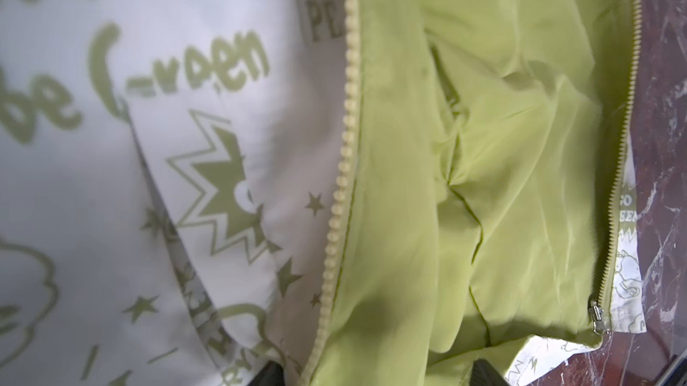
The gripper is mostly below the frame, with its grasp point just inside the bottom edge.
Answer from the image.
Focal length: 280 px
What's the distance from my viewpoint to the metal zipper slider at column 596, row 311? 27cm
Lateral offset, tool tip to the metal zipper slider at column 596, row 311? Right 22cm
